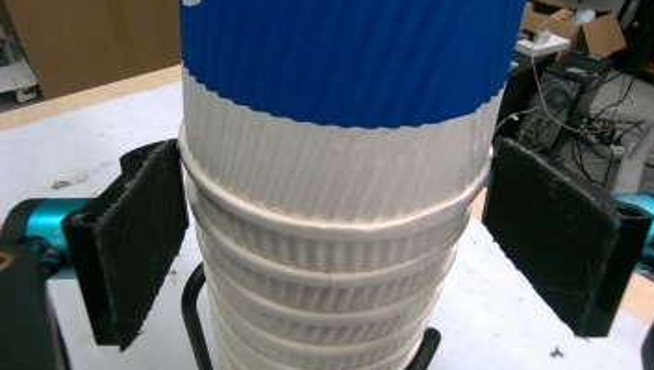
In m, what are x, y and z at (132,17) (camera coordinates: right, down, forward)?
(-0.827, -0.714, 1.657)

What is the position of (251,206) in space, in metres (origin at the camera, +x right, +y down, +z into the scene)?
(-0.013, 0.004, 0.070)

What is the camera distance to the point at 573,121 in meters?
1.53

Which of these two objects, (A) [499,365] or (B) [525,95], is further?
(B) [525,95]

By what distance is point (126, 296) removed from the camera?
74 mm

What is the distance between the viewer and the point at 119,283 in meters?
0.07

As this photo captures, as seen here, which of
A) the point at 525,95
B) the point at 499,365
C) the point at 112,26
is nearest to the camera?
the point at 499,365

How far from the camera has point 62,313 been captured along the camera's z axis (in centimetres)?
27.4

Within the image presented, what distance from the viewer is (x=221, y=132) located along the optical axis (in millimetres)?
67

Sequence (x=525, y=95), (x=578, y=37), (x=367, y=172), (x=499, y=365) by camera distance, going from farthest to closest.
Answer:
1. (x=578, y=37)
2. (x=525, y=95)
3. (x=499, y=365)
4. (x=367, y=172)

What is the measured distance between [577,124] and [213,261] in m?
1.82

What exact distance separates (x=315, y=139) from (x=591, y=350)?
319mm

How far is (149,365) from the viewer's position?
0.828ft

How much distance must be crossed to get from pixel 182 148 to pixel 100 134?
1.415ft

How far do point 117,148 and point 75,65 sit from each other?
1.55 meters

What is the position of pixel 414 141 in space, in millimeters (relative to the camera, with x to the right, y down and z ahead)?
(13, -7, 62)

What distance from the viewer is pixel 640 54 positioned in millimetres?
2239

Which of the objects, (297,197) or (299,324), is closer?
(297,197)

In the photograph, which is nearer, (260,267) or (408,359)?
(260,267)

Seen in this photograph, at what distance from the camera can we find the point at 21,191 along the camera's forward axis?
36.2cm

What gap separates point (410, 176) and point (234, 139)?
0.03 metres

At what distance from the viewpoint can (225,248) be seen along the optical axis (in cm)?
7.9

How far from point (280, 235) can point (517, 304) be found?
0.30 metres
